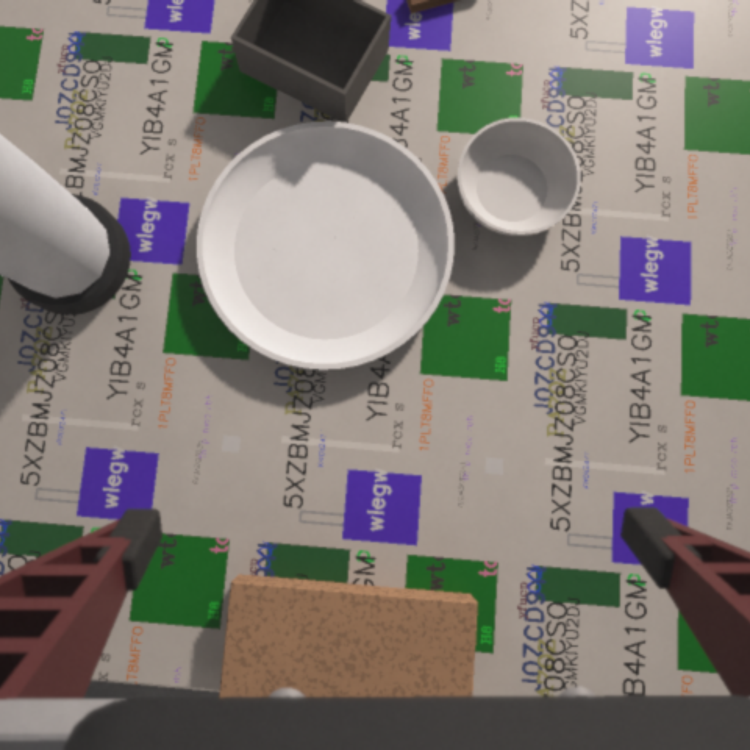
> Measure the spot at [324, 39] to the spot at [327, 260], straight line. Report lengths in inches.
7.2 inches
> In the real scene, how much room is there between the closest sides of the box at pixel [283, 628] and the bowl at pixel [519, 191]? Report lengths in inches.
10.3 inches
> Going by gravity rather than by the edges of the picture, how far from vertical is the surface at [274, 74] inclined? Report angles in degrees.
0 degrees
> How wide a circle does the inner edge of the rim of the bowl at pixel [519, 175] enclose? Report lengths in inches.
3.4 inches
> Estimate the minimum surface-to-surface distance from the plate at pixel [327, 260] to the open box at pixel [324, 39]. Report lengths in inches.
0.3 inches
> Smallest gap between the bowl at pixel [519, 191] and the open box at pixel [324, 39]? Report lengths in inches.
3.7 inches
